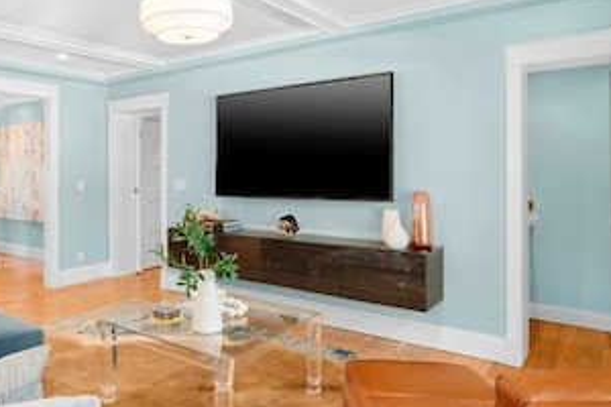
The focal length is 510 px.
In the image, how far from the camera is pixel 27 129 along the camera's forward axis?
661cm

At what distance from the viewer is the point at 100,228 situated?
19.1 ft

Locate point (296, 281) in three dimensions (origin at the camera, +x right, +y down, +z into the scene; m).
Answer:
(-0.12, 0.62, 4.10)

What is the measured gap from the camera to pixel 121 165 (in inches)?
233

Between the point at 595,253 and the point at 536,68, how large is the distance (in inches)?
65.6

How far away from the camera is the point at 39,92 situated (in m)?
5.03

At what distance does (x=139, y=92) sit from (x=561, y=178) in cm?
413

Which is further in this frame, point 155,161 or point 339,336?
point 155,161

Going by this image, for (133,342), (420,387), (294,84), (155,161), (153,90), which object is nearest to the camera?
(420,387)

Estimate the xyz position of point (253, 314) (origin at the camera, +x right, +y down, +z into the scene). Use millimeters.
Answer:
(-335, 647, 2995)

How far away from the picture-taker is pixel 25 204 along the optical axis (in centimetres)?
671

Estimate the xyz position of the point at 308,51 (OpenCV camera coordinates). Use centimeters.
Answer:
(-3, -129, 438)

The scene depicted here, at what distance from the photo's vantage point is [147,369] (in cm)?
311

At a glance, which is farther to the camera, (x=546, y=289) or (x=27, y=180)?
(x=27, y=180)

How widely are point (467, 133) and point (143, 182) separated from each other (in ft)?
13.6

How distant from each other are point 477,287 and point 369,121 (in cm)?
140

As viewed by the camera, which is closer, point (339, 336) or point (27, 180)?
point (339, 336)

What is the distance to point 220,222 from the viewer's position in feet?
15.1

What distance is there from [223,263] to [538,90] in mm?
3193

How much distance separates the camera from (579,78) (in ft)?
14.5

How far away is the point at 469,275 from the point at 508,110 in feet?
3.72

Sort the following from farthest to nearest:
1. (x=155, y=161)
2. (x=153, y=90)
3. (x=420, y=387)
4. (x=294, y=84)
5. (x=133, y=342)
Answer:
1. (x=155, y=161)
2. (x=153, y=90)
3. (x=294, y=84)
4. (x=133, y=342)
5. (x=420, y=387)

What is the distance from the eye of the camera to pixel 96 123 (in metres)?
5.69
